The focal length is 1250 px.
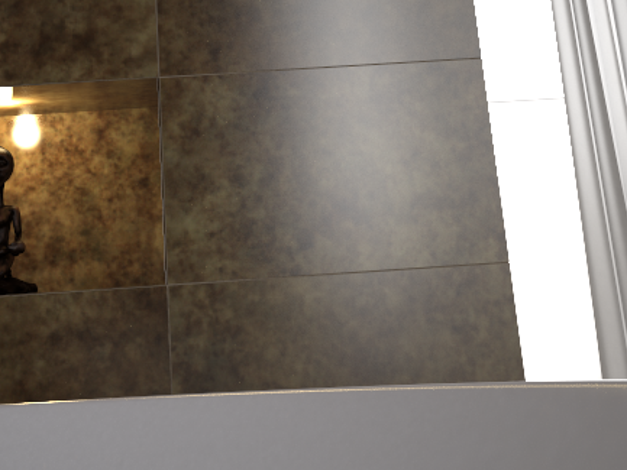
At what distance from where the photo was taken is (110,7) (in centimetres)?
227

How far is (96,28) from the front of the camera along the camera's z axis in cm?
226

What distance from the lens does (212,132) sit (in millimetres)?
2261

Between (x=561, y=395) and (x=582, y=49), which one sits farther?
(x=582, y=49)

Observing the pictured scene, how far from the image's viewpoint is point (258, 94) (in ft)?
7.46

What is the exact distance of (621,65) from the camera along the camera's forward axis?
7.58 feet

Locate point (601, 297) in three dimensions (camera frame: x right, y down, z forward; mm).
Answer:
(476, 93, 2225)

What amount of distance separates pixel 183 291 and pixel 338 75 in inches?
18.1

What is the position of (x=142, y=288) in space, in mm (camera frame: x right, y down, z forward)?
(-291, 87, 2231)

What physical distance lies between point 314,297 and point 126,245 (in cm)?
46

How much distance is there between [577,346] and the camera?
4.78 meters

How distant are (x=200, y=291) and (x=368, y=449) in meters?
1.14

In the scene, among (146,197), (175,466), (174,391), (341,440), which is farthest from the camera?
(146,197)

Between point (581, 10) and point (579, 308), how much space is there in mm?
2648

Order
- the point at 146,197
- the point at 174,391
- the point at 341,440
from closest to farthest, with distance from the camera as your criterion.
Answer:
the point at 341,440
the point at 174,391
the point at 146,197

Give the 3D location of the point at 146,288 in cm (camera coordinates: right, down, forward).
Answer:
(-28, 9, 223)

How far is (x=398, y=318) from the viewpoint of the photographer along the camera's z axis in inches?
89.0

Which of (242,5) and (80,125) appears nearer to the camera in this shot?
(242,5)

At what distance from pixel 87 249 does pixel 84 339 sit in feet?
1.09

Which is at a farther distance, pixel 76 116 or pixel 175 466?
pixel 76 116

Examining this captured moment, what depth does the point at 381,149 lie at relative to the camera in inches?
89.8

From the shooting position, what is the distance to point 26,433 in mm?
1336

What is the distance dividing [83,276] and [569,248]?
2.68m
